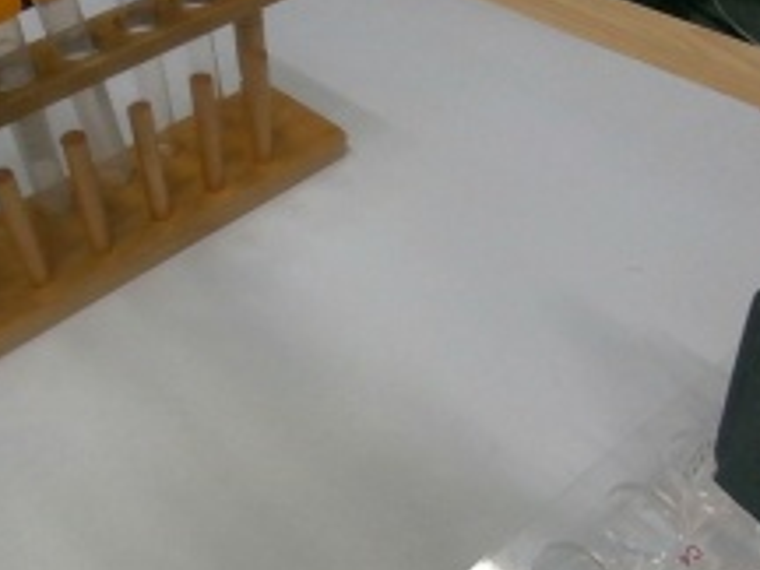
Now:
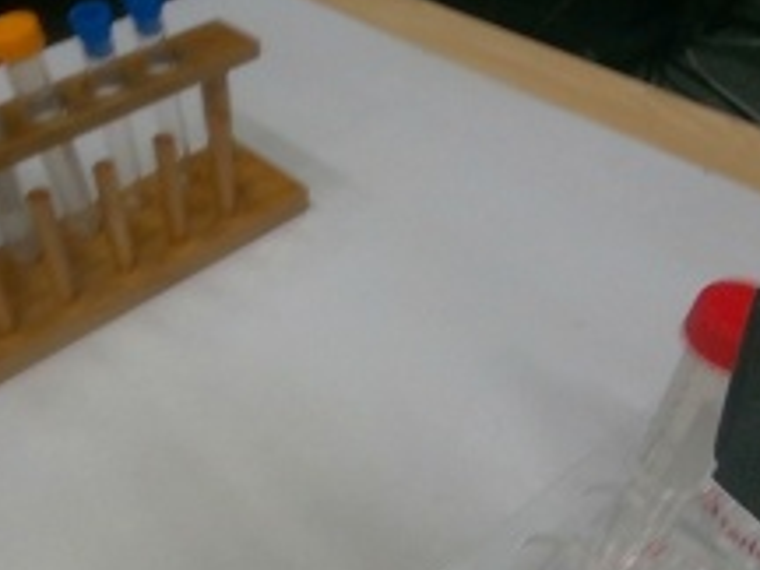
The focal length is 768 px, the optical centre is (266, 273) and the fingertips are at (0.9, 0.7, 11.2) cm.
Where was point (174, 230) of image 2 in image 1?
[210, 176]
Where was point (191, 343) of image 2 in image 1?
[231, 294]
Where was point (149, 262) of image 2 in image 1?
[185, 210]
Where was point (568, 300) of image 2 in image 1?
[626, 247]
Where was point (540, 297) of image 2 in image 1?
[595, 243]
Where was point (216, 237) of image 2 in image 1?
[253, 184]
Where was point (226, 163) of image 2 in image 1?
[263, 106]
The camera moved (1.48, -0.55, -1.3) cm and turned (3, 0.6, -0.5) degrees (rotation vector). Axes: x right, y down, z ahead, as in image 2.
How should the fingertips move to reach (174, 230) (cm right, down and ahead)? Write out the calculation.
Same point in image 1: (210, 176)
Lens distortion: small
With the camera's turn undone = (210, 176) rotated by (-3, -0.6, 0.5) degrees = (203, 216)
Disparity in x = 203 - 174 = 29 px
Pixels from centre = 203 - 266 = -63 px
Depth = (focal length * move right - pixels from centre * move ahead) / disparity = (768 * 1.48 - (-63) * (-1.3)) / 29 = (1136.64 - 81.9) / 29 = 1054.74 / 29 = 36.4 cm
Right of the camera = (x - centre x) * depth / focal length = (174 - 266) * 36.4 / 768 = -4.4 cm
Down from the camera = (y - centre y) * depth / focal length = (230 - 273) * 36.4 / 768 = -2.0 cm
Offset = (right, down, depth) - fingertips = (-4.4, -2.0, 36.4) - (0.9, 0.7, 11.2) = (-5.3, -2.7, 25.2) cm
Between the fingers? no
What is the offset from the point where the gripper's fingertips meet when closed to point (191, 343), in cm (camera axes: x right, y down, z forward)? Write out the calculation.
Same point in image 1: (231, 294)
Lens distortion: small
With the camera's turn undone = (231, 294) rotated by (-3, -0.6, 0.5) degrees = (222, 334)
Disparity in x = 222 - 191 = 31 px
Pixels from centre = 222 - 266 = -44 px
Depth = (focal length * move right - pixels from centre * move ahead) / disparity = (768 * 1.48 - (-44) * (-1.3)) / 31 = (1136.64 - 57.2) / 31 = 1079.44 / 31 = 34.8 cm
Right of the camera = (x - centre x) * depth / focal length = (191 - 266) * 34.8 / 768 = -3.4 cm
Down from the camera = (y - centre y) * depth / focal length = (343 - 273) * 34.8 / 768 = 3.2 cm
Offset = (right, down, depth) - fingertips = (-3.4, 3.2, 34.8) - (0.9, 0.7, 11.2) = (-4.3, 2.5, 23.6) cm
Between the fingers? no
